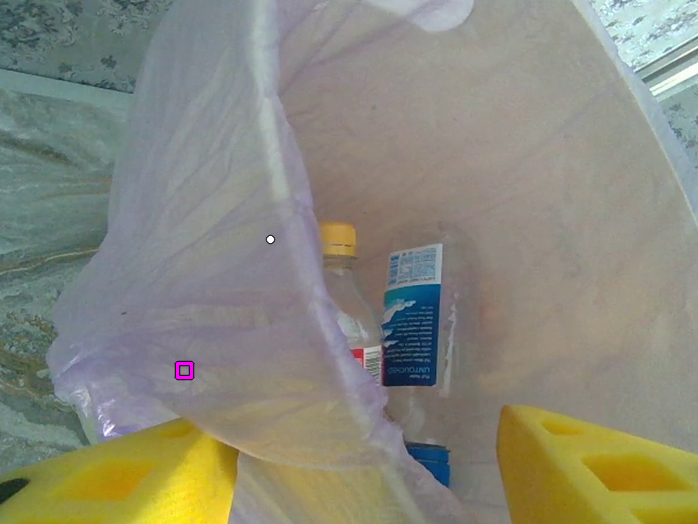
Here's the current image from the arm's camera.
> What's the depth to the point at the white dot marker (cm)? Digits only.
7.5
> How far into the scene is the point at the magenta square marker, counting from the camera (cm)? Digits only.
8.2
